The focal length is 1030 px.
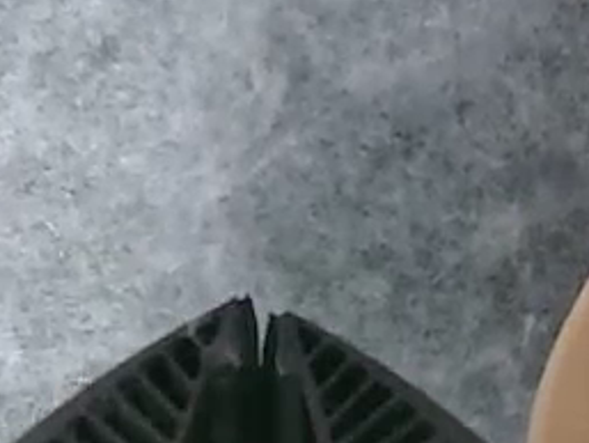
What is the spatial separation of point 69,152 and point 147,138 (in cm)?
1.3

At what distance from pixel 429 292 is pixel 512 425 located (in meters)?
0.024

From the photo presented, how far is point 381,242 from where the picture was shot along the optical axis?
6.42 inches

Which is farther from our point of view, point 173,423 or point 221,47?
point 221,47

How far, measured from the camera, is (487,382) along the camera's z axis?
0.160 m

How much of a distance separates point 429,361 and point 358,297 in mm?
15

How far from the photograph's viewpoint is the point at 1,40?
171 mm

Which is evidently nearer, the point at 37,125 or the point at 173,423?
the point at 173,423

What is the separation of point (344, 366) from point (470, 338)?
4.8cm

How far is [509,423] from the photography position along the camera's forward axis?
0.160m

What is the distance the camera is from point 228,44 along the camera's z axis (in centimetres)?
16.7

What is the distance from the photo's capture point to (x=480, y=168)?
0.533 feet

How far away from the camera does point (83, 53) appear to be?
170 millimetres

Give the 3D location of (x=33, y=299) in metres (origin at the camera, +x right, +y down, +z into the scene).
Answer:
(-0.042, 0.012, 0.168)

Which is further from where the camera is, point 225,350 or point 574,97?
point 574,97

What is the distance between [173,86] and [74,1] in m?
0.022

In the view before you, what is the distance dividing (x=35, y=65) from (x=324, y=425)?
0.089 metres

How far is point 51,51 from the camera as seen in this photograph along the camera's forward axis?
0.170 m

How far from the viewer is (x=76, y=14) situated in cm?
17.0

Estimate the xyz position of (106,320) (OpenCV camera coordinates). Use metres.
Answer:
(-0.030, 0.016, 0.167)

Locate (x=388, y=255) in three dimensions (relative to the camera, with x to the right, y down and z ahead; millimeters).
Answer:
(15, 5, 163)
